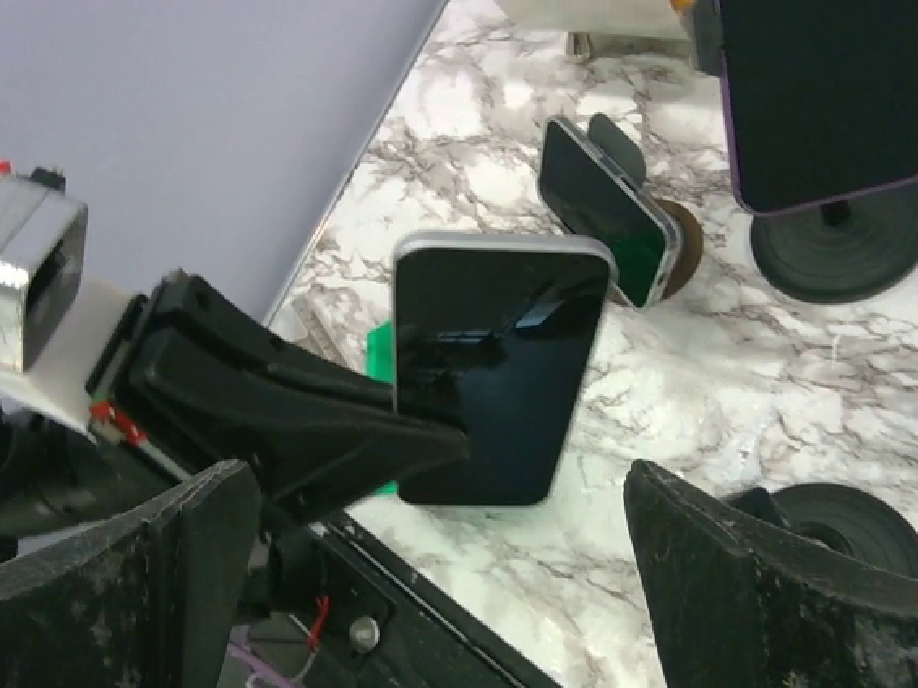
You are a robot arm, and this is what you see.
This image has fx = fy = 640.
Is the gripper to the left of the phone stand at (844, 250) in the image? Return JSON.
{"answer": true}
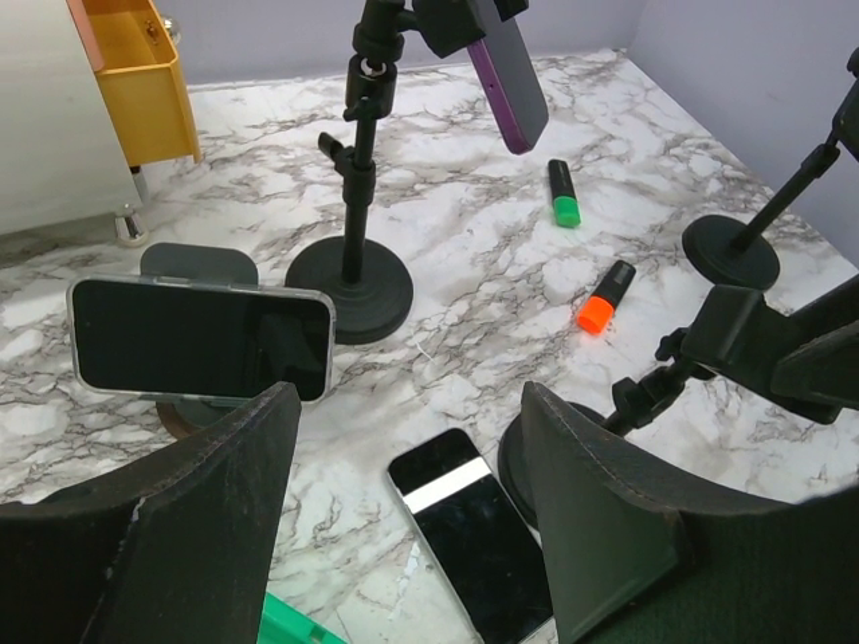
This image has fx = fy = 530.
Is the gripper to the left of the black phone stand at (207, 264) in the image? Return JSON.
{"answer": false}
